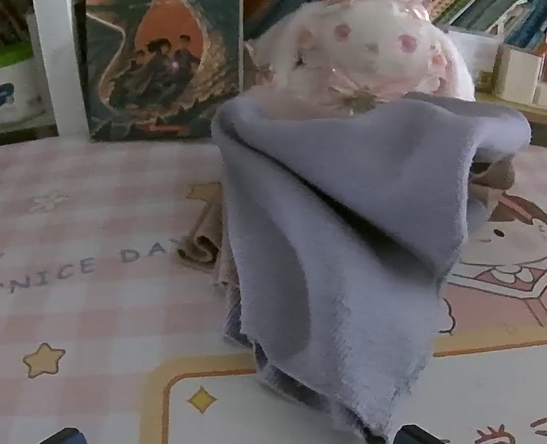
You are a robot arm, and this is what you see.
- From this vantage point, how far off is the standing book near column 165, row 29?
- 17.0 inches
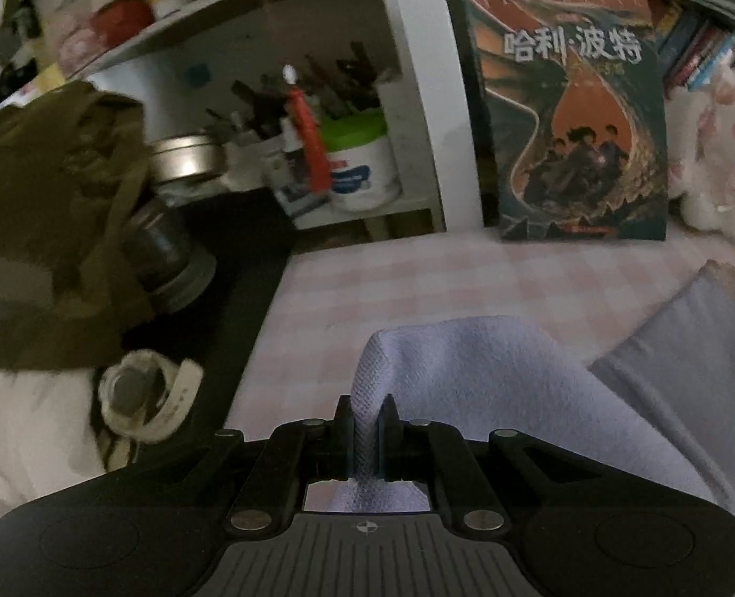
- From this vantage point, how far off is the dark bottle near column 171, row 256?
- 11.6 inches
